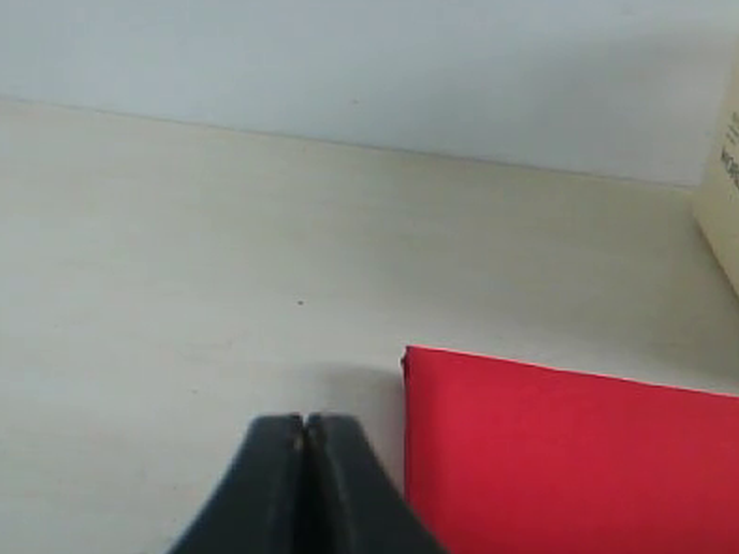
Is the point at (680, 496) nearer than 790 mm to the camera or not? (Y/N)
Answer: Y.
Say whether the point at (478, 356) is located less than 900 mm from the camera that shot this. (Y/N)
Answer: Y.
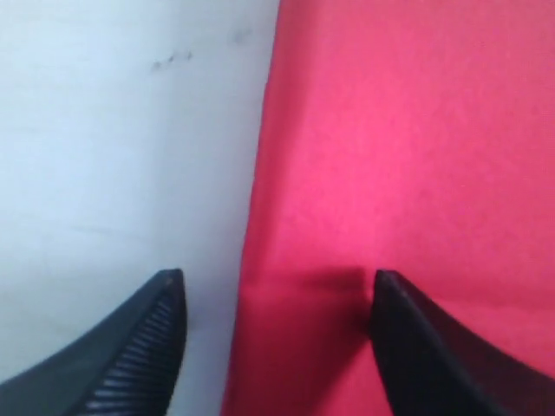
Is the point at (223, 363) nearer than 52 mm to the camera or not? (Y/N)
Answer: N.
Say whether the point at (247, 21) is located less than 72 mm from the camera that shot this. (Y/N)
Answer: N.
